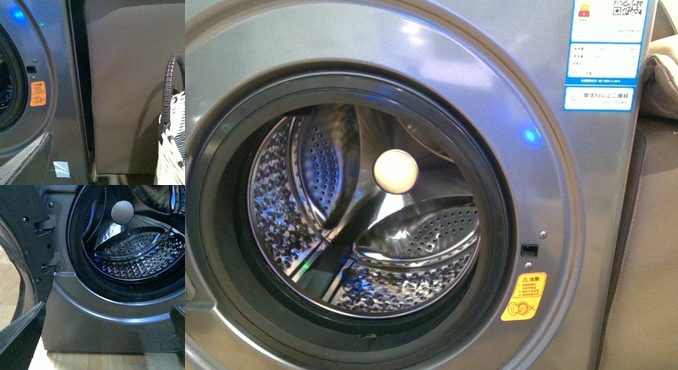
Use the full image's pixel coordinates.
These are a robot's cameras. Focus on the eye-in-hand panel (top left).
[INFO] the spot at (x=117, y=159) minus the dark handle @ (x=171, y=84) depth (mm): 267
[INFO] the spot at (x=117, y=159) distance from the dark handle @ (x=171, y=84) (mm): 339
[INFO] the spot at (x=183, y=64) distance from viewpoint (mm): 287
[INFO] camera range to the spot at (x=78, y=98) (mm): 381
[INFO] distance between the spot at (x=183, y=64) and the spot at (x=78, y=98) (mm): 221
